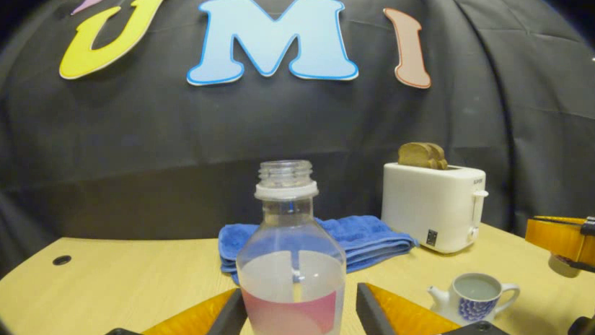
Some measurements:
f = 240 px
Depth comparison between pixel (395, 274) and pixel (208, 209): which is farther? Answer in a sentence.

Pixel (208, 209) is deeper.

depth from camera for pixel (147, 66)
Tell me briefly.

Roughly 0.391 m.

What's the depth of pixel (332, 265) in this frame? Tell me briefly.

Close to 0.106 m.

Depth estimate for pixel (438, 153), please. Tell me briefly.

Roughly 0.392 m.

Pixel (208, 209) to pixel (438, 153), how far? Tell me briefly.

About 0.485 m.

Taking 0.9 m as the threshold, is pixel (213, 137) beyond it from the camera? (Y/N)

N

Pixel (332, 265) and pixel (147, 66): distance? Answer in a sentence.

It comes to 0.557 m.

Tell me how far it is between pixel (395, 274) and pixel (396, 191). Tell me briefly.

About 0.201 m.

